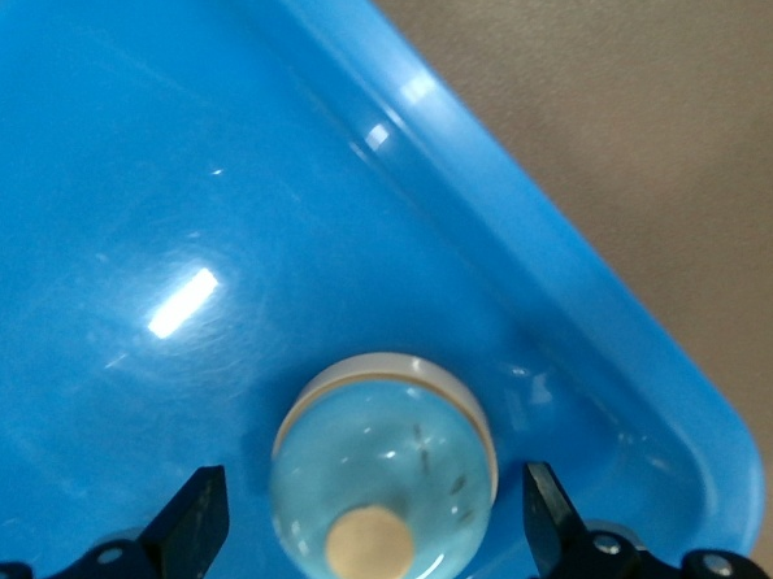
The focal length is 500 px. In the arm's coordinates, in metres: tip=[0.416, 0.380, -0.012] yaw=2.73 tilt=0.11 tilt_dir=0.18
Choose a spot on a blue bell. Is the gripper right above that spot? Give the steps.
Blue bell: at (382, 490)
Going straight down, the gripper lands at: (375, 473)
Error right in the image ~ 0.008 m
Error up in the image ~ 0.021 m (measured in the arm's xy plane; from this camera angle, the point appears below the landing spot)
Image right, in the arm's axes = (cos(yaw), sin(yaw)) = (cos(2.73), sin(2.73)) = (-0.916, 0.400)
Image up, in the arm's axes = (-sin(yaw), cos(yaw)) = (-0.400, -0.916)
Move = error right * image right + error up * image up = 0.008 * (-0.916, 0.400) + 0.021 * (-0.400, -0.916) = (-0.016, -0.016) m
New position = tip + move = (0.416, 0.380) + (-0.016, -0.016) = (0.400, 0.364) m
Distance to move = sqrt((-0.016)**2 + (-0.016)**2) = 0.023 m
Lined up (within 0.02 m)? 0.023 >= 0.02, so no
